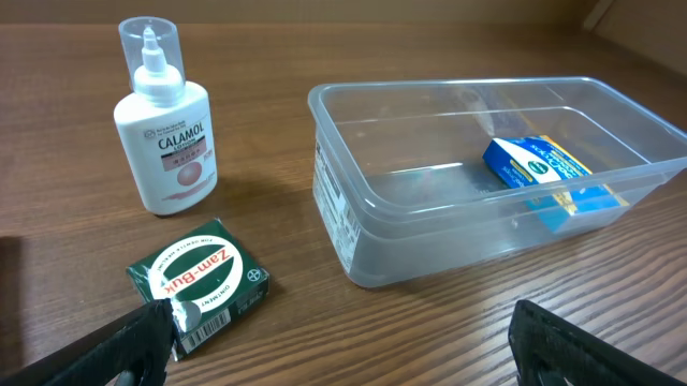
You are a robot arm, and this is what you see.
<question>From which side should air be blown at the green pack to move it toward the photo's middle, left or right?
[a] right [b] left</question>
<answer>[b] left</answer>
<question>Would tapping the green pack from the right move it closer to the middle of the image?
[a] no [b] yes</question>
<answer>[a] no</answer>
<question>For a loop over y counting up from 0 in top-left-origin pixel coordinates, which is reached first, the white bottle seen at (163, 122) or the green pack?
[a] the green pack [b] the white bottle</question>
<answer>[b] the white bottle</answer>
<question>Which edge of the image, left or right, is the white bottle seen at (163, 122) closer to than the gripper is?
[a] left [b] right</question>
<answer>[a] left</answer>
